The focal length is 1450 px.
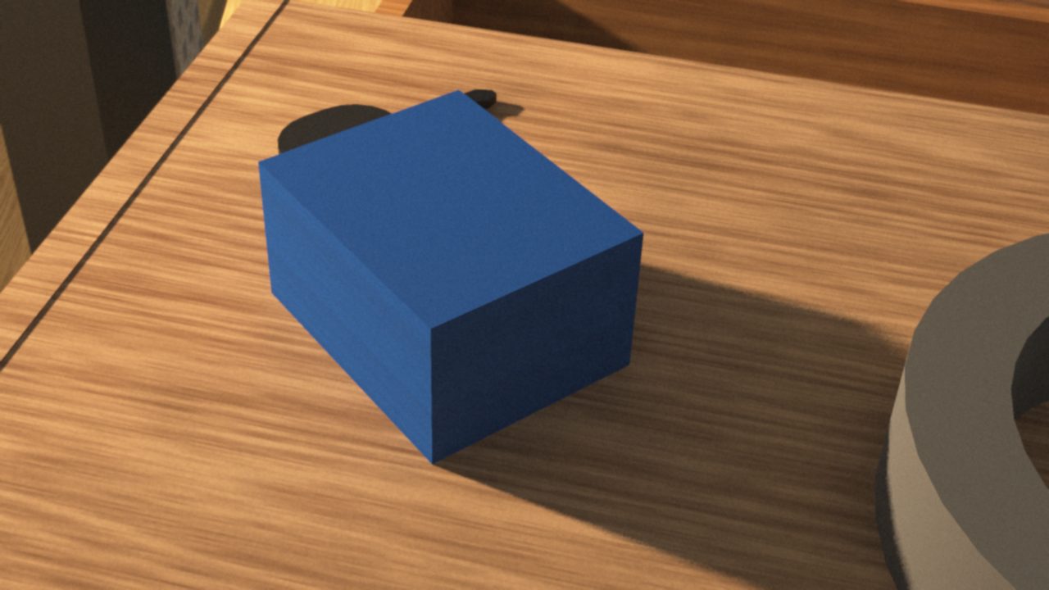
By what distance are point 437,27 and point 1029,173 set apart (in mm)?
139

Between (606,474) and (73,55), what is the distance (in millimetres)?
1514

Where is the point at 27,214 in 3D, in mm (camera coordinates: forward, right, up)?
(1767, -606, 98)

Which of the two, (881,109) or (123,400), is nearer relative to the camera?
(123,400)

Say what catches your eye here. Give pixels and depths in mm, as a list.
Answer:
- block [450,269]: 229 mm

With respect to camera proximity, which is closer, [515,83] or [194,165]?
[194,165]

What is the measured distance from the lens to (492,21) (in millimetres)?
457

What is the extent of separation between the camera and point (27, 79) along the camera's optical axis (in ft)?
5.40

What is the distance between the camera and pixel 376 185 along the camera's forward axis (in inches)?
9.67

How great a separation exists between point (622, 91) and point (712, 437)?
0.359ft

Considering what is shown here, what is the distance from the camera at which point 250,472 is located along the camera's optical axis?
0.23 metres

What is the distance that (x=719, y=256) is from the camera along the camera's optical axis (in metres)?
0.28

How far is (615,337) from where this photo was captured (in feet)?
0.82

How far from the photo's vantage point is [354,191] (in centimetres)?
24.4

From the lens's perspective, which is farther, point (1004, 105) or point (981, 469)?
point (1004, 105)

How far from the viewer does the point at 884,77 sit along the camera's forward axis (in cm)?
43.6

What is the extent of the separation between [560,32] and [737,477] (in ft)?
0.80

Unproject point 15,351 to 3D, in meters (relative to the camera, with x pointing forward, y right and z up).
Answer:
(0.254, -0.089, -0.010)
